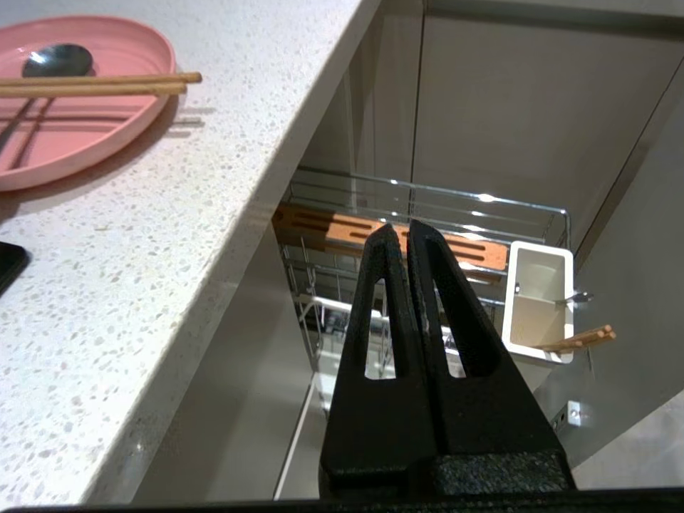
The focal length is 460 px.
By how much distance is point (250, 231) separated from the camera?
29.8 centimetres

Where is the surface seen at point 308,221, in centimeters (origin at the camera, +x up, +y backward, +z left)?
(4.8, -63.9, 4.5)

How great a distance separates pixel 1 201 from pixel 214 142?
0.134 meters

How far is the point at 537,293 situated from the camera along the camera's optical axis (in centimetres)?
59.5

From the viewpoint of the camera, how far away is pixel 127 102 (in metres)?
0.341

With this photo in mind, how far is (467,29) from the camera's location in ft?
1.907

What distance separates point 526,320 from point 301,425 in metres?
0.323

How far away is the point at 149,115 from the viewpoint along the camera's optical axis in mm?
312

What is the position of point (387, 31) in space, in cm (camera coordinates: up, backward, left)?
(29.6, -61.2, -5.9)

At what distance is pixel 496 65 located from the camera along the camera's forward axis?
60.5 cm

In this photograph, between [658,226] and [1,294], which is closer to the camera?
[1,294]

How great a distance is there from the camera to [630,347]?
1.728 feet

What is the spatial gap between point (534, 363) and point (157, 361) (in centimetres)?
43.3

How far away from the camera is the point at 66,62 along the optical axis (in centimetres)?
36.6

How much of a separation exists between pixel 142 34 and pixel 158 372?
0.282 m

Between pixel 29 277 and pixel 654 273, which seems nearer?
pixel 29 277

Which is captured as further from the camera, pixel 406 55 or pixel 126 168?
pixel 406 55

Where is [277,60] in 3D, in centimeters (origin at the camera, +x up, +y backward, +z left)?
(16.2, -38.9, 5.3)

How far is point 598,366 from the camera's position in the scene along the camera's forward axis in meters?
0.612

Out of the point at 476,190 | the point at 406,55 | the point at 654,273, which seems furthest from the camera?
the point at 476,190

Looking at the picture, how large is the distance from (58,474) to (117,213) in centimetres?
14.9

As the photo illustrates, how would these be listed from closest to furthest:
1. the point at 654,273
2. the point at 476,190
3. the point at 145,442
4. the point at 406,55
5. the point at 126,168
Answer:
the point at 145,442, the point at 126,168, the point at 654,273, the point at 406,55, the point at 476,190

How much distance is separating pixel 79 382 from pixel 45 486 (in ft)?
0.145
